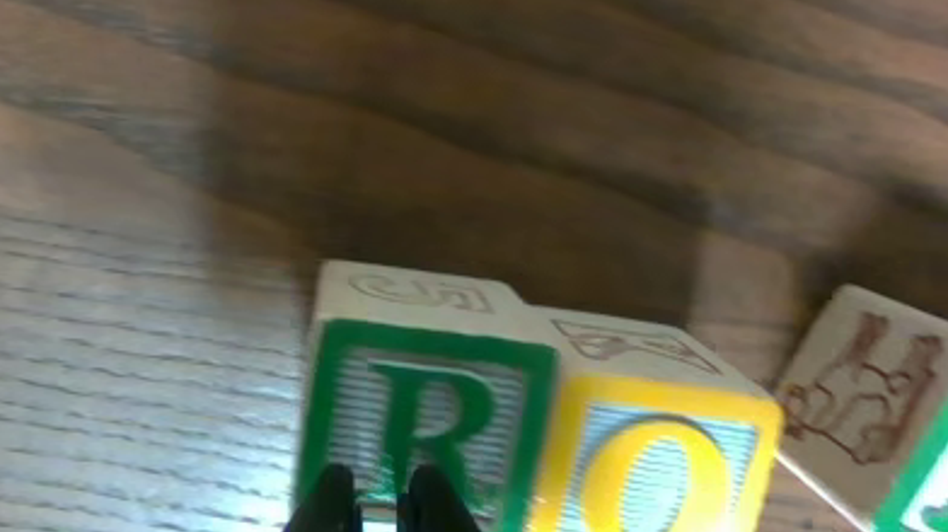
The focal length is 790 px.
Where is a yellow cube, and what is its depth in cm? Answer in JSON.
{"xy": [666, 424], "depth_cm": 9.7}
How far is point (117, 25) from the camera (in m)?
0.12
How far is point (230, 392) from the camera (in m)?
0.13
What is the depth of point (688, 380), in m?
0.10
